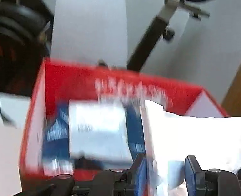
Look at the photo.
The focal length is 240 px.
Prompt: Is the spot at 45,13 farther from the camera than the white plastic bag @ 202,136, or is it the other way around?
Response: The spot at 45,13.

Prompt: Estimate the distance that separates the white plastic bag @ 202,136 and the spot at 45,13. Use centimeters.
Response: 83 centimeters.

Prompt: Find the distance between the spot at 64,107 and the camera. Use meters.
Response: 0.39 meters.

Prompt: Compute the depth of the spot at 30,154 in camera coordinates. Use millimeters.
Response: 231 millimeters.

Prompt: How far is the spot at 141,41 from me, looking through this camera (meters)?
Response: 0.96 meters.

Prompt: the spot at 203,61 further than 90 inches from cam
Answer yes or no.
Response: No.

